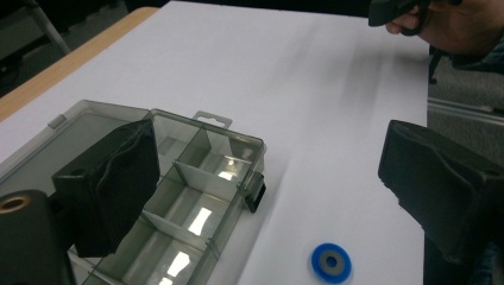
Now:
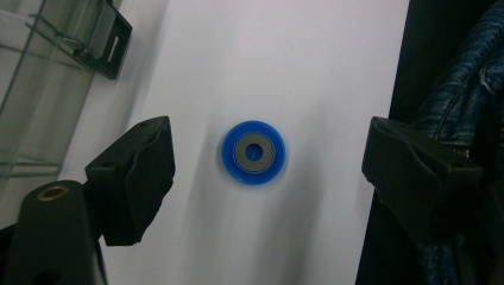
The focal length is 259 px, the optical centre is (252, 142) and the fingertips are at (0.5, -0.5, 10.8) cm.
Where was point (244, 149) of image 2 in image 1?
[325, 259]
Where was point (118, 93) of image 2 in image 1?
[253, 221]
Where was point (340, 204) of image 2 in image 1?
out of view
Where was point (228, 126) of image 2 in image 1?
[315, 245]
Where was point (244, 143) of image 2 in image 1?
[324, 256]
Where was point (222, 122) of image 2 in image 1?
[311, 244]
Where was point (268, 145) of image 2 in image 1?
[340, 258]
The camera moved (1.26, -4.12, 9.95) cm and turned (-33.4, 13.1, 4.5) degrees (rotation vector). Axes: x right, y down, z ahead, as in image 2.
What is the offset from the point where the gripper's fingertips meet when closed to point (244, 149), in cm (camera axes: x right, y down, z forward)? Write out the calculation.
Same point in image 1: (325, 259)
Lens distortion: small
With the camera's turn undone = (325, 259) rotated by (33.4, -13.1, -4.5) degrees = (262, 96)
Shift in y = 96 - 149 = -53 px
Pixels from centre = 96 - 142 = -46 px
Depth = (focal length * move down - pixels from centre * move ahead) / shift = (259 * (-4.12) - (-46) * 9.95) / (-53) = (-1067.08 - (-457.7)) / (-53) = -609.38 / (-53) = 11.5 cm
Right of the camera = (x - centre x) * depth / focal length = (244 - 252) * 11.5 / 259 = -0.4 cm
Down from the camera = (y - centre y) * depth / focal length = (149 - 142) * 11.5 / 259 = 0.3 cm
From the fingertips = (right, down, depth) - fingertips = (-0.4, 0.3, 11.5) - (0.5, -0.5, 10.8) = (-0.9, 0.8, 0.7) cm
Between the fingers? yes
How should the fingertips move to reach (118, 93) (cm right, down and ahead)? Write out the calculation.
Same point in image 1: (253, 221)
Lens distortion: small
With the camera's turn undone = (253, 221) rotated by (33.4, -13.1, -4.5) degrees = (191, 67)
Shift in x = 191 - 118 = 73 px
Pixels from centre = 191 - 252 = -61 px
Depth = (focal length * move right - pixels from centre * move ahead) / shift = (259 * 1.26 - (-61) * 9.95) / 73 = (326.34 - (-606.95)) / 73 = 933.29 / 73 = 12.8 cm
Right of the camera = (x - centre x) * depth / focal length = (118 - 252) * 12.8 / 259 = -6.6 cm
Down from the camera = (y - centre y) * depth / focal length = (93 - 142) * 12.8 / 259 = -2.4 cm
From the fingertips = (right, down, depth) - fingertips = (-6.6, -2.4, 12.8) - (0.5, -0.5, 10.8) = (-7.1, -1.9, 2.0) cm
Between the fingers? no
